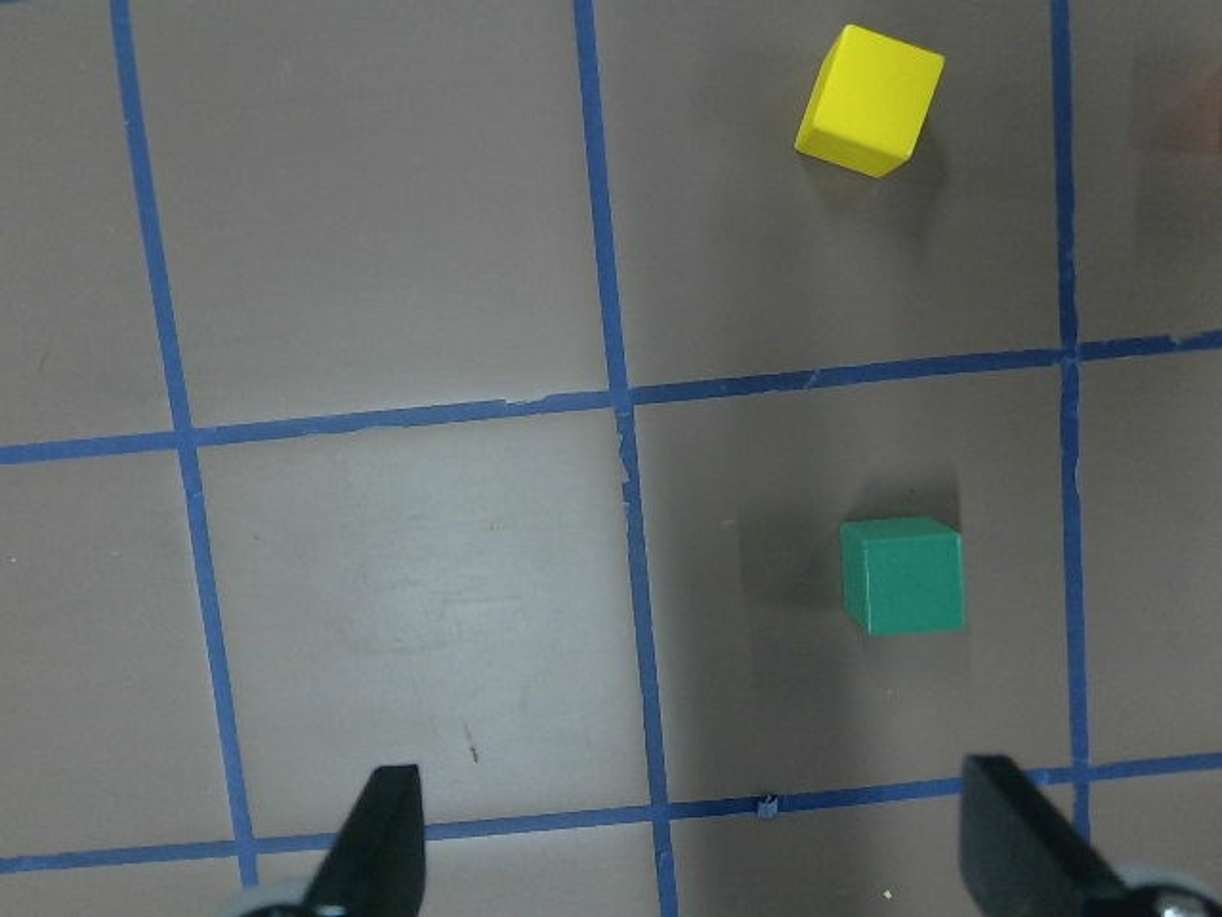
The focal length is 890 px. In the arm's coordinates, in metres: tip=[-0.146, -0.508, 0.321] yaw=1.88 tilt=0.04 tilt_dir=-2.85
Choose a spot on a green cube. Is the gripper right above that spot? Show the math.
Green cube: at (902, 564)
Where the gripper would land: (643, 521)
Offset right in the picture ≈ 0.127 m
Offset up in the picture ≈ -0.016 m
Picture right, in the arm's axes = (cos(yaw), sin(yaw)) = (cos(1.88), sin(1.88)) = (-0.304, 0.953)
Picture up, in the arm's axes = (-sin(yaw), cos(yaw)) = (-0.953, -0.304)
Move = offset right × picture right + offset up × picture up = 0.127 × (-0.304, 0.953) + (-0.016) × (-0.953, -0.304) = (-0.023, 0.126) m
New position = tip + move = (-0.146, -0.508) + (-0.023, 0.126) = (-0.169, -0.382) m
Distance to move = √((-0.023)² + 0.126²) = 0.128 m
Lined up (within 0.02 m)? 0.128 ≥ 0.02, so no
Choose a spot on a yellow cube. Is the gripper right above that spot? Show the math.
Yellow cube: at (875, 85)
Where the gripper would land: (643, 521)
Offset right in the picture ≈ 0.111 m
Offset up in the picture ≈ 0.211 m
Picture right, in the arm's axes = (cos(yaw), sin(yaw)) = (cos(1.88), sin(1.88)) = (-0.304, 0.953)
Picture up, in the arm's axes = (-sin(yaw), cos(yaw)) = (-0.953, -0.304)
Move = offset right × picture right + offset up × picture up = 0.111 × (-0.304, 0.953) + 0.211 × (-0.953, -0.304) = (-0.235, 0.042) m
New position = tip + move = (-0.146, -0.508) + (-0.235, 0.042) = (-0.381, -0.466) m
Distance to move = √((-0.235)² + 0.042²) = 0.239 m
Lined up (within 0.02 m)? 0.239 ≥ 0.02, so no
